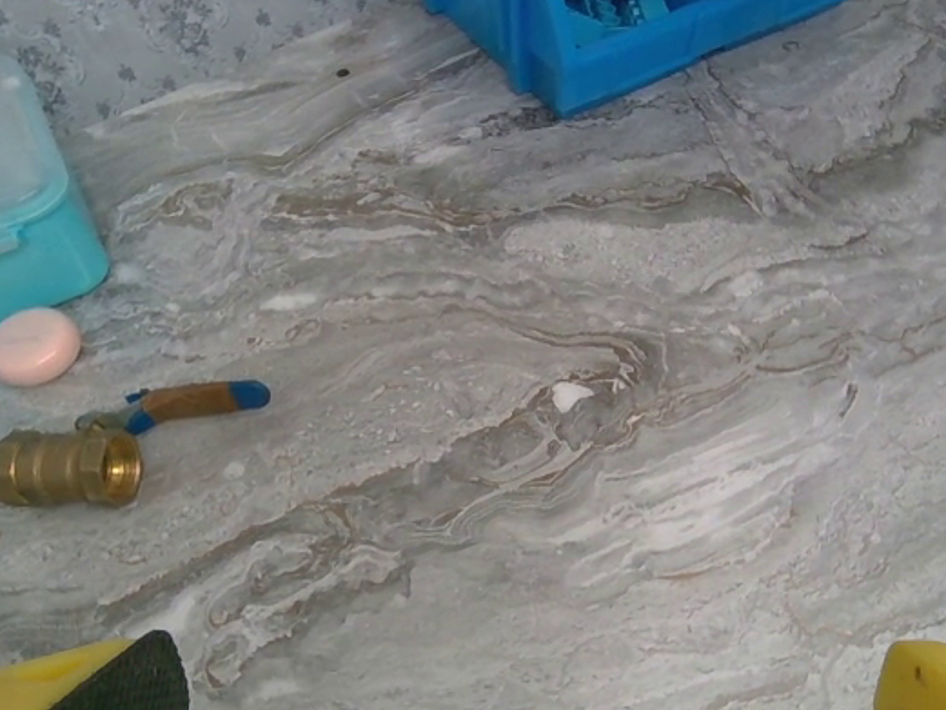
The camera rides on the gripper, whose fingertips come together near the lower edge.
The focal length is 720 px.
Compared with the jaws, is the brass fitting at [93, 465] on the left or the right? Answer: left
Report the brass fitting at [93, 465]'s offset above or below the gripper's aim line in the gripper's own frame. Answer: 9.3cm down
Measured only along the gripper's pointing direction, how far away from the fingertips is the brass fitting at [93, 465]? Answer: around 21.8cm
